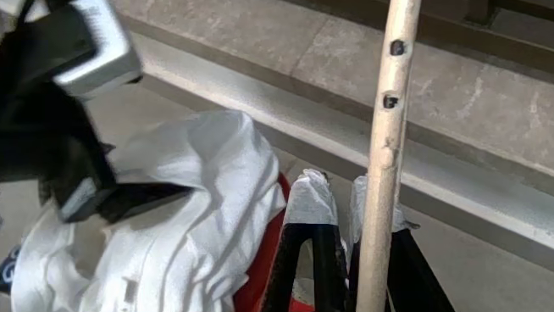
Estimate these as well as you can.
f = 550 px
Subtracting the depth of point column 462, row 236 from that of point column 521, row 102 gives -23.4 centimetres.
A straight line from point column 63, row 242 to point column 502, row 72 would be 43.3 centimetres long.
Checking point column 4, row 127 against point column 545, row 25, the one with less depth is point column 4, row 127.
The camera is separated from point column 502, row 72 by 55.0 centimetres.
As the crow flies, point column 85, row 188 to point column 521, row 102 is 40.8 centimetres.
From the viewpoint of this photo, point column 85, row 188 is 33.6 centimetres away.
